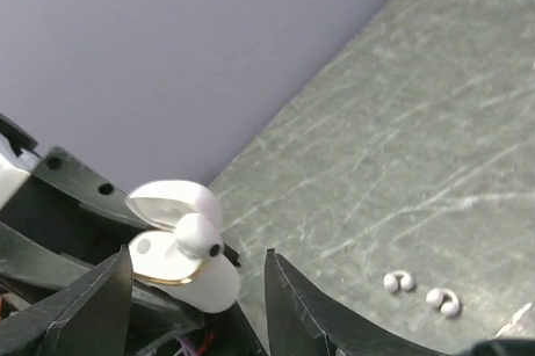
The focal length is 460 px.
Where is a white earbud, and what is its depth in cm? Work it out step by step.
Position in the image: (398, 278)
Endpoints: (383, 281), (413, 281)
Apparent size = 413 - 383 = 30 px
Physical size ≈ 2.7 cm
Distance from the camera = focal length · physical size / apparent size = 460 · 2.7 / 30 = 41.4 cm
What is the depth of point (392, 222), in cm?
49.8
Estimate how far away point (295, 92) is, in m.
0.820
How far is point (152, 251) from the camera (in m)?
0.190
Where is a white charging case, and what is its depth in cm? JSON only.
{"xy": [205, 283], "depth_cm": 17.0}
